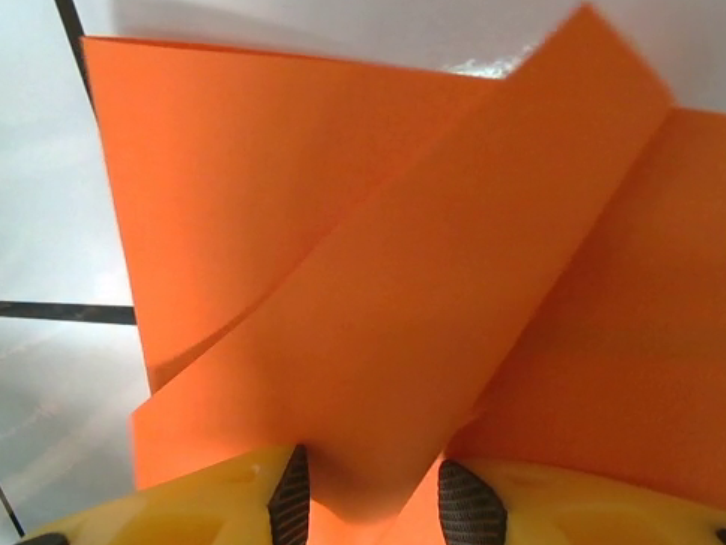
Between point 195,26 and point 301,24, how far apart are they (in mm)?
17

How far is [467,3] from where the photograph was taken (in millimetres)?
61

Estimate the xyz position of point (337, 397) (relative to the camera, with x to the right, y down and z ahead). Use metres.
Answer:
(-0.004, 0.019, 0.093)

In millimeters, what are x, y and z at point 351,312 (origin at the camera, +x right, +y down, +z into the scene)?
(-2, 6, 88)

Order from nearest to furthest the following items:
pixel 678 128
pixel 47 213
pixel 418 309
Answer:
pixel 678 128, pixel 418 309, pixel 47 213

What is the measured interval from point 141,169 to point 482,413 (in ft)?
0.21

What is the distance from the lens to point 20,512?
0.582 feet

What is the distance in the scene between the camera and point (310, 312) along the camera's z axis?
91 mm

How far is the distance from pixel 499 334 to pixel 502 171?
0.02 m

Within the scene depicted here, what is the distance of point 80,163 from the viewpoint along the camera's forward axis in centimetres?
10.0

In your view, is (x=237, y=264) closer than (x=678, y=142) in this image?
No

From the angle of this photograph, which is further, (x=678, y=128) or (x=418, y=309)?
(x=418, y=309)

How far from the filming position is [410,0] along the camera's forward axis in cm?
6.3

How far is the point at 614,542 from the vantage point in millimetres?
71

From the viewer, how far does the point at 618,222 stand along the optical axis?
0.07 meters

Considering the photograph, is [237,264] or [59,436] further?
[59,436]

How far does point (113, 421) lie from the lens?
13.0 cm

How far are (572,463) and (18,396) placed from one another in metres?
0.13

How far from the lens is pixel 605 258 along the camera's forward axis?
0.234 feet

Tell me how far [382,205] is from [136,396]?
7.1 centimetres

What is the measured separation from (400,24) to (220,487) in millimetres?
60

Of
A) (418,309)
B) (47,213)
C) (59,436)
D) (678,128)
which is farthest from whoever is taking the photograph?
(59,436)

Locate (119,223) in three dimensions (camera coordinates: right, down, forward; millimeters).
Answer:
(-41, -8, 100)
